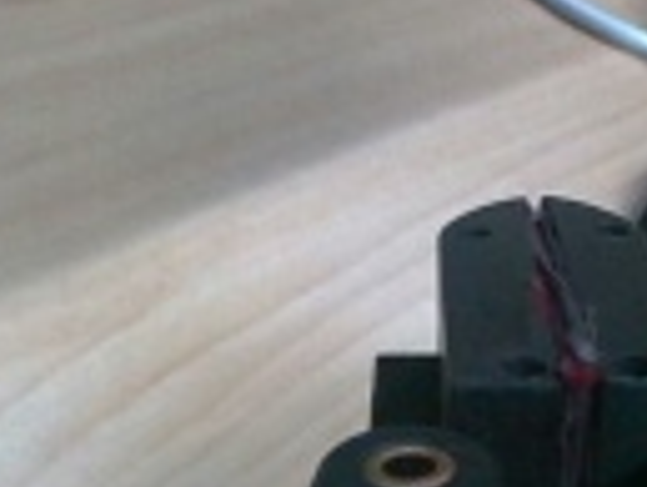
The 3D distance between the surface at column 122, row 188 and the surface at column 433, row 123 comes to 7 cm.
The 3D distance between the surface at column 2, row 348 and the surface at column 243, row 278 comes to 5 cm.
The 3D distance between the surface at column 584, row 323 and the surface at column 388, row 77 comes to 18 cm.
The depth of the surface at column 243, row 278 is 22 cm.
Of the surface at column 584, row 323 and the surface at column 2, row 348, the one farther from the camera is the surface at column 2, row 348.
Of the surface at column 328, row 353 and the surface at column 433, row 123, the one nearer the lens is the surface at column 328, row 353.
